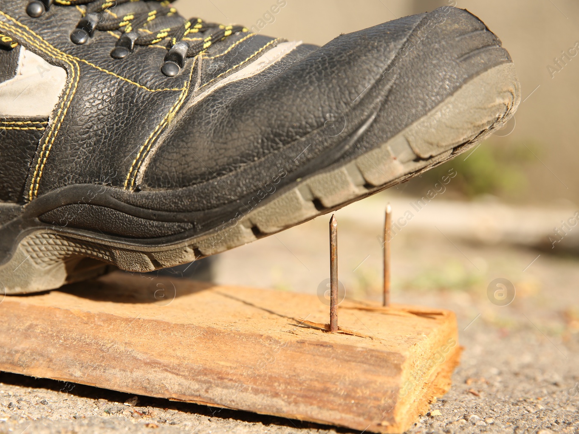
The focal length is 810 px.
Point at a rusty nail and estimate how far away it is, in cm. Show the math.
Location: (333, 275)
Edges: (332, 214), (333, 331)
Apparent size = sqrt((333 - 332)**2 + (331 - 214)**2) = 117 px
Physical size ~ 5.9 cm
Distance = focal length * physical size / apparent size = 810 * 5.9 / 117 = 40.8 cm
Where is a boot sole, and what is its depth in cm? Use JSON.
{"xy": [267, 218], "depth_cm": 37.8}
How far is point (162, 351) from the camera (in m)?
0.41
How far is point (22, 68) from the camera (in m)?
0.42
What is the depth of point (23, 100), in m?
0.42
